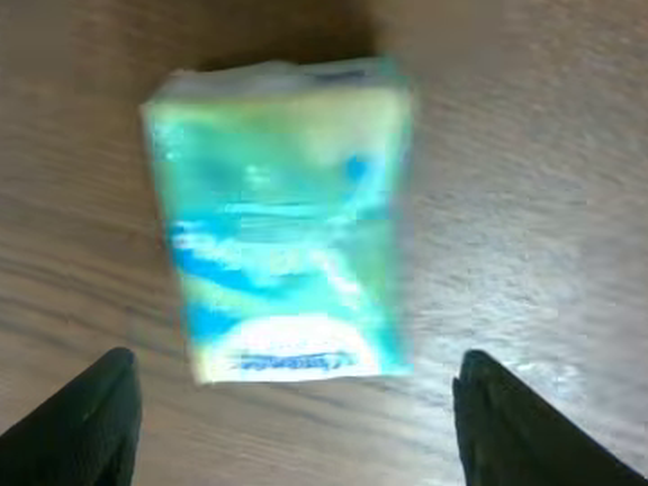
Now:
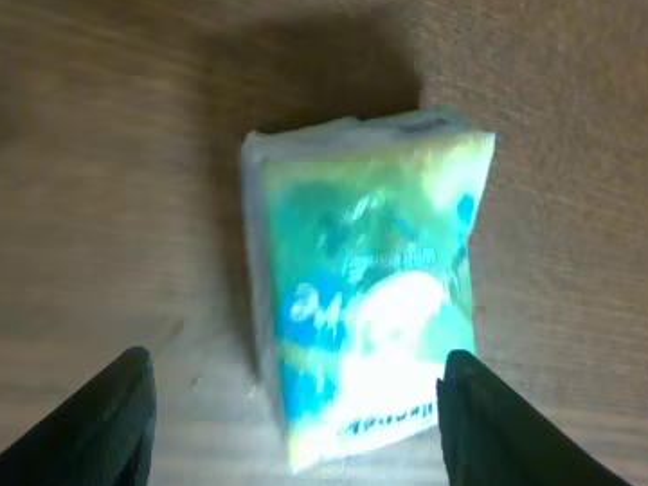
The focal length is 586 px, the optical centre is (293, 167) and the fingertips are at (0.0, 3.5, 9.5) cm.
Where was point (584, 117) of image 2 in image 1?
[594, 80]
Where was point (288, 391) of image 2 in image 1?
[188, 310]
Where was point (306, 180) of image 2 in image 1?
[196, 124]
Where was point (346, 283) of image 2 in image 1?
[239, 225]
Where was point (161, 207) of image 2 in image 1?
[109, 128]
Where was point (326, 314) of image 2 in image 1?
[220, 250]
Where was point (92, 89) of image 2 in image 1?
[43, 20]
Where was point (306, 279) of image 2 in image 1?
[203, 217]
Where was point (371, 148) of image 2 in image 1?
[256, 97]
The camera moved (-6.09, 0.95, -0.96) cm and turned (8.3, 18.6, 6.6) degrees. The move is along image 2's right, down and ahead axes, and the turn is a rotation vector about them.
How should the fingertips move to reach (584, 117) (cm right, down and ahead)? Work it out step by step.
Match in image 1: (594, 80)
Lens distortion: small
Without the rotation = (594, 80) rotated by (-8.3, -18.6, -6.6) degrees = (374, 150)
Parallax in x = 374 - 584 = -210 px
Pixels from centre = 374 - 293 = 81 px
Depth = (focal length * move right - pixels from centre * move ahead) / parallax = (586 * (-6.09) - 81 * (-0.96)) / (-210) = (-3568.74 - (-77.76)) / (-210) = -3490.98 / (-210) = 16.6 cm
Right of the camera = (x - centre x) * depth / focal length = (584 - 293) * 16.6 / 586 = 8.2 cm
Down from the camera = (y - centre y) * depth / focal length = (117 - 167) * 16.6 / 586 = -1.4 cm
From the fingertips = (right, down, depth) - fingertips = (8.2, -1.4, 16.6) - (0.0, 3.5, 9.5) = (8.2, -4.9, 7.1) cm
Is that point where the fingertips would close? no
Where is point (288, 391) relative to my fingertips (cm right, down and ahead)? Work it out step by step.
Match in image 1: (188, 310)
Lens distortion: small
Without the rotation = (188, 310) rotated by (-8.3, -18.6, -6.6) degrees = (-14, 454)
Parallax in x = -14 - 288 = -302 px
Pixels from centre = -14 - 293 = -307 px
Depth = (focal length * move right - pixels from centre * move ahead) / parallax = (586 * (-6.09) - (-307) * (-0.96)) / (-302) = (-3568.74 - 294.72) / (-302) = -3863.46 / (-302) = 12.8 cm
Right of the camera = (x - centre x) * depth / focal length = (288 - 293) * 12.8 / 586 = -0.1 cm
Down from the camera = (y - centre y) * depth / focal length = (391 - 167) * 12.8 / 586 = 4.9 cm
From the fingertips = (right, down, depth) - fingertips = (-0.1, 4.9, 12.8) - (0.0, 3.5, 9.5) = (-0.1, 1.4, 3.3) cm
Is that point where the fingertips would close? no
